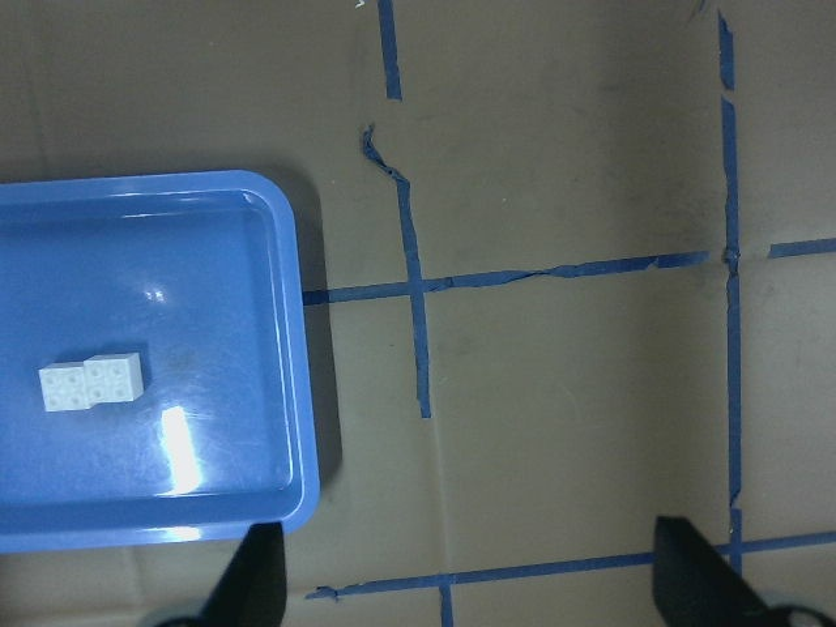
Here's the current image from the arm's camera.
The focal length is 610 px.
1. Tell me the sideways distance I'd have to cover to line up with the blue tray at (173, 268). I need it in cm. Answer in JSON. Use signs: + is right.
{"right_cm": -19.4}
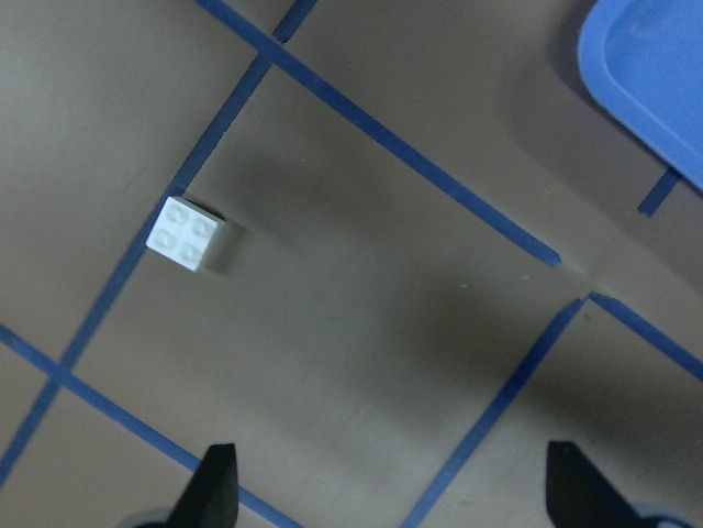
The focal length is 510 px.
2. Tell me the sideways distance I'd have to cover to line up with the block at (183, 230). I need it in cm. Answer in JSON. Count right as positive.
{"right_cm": -11.3}
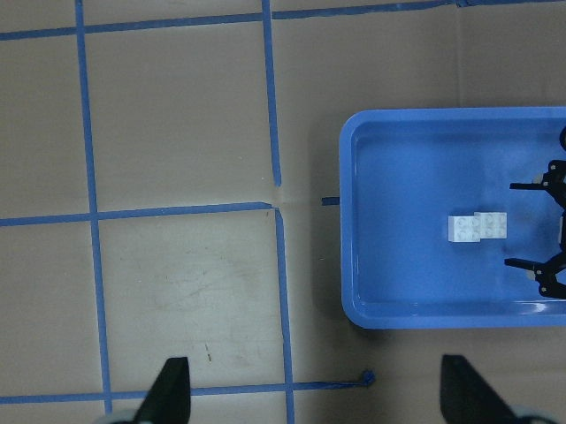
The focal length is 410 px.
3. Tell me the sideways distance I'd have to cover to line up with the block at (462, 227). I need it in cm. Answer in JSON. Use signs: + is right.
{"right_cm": 20.4}
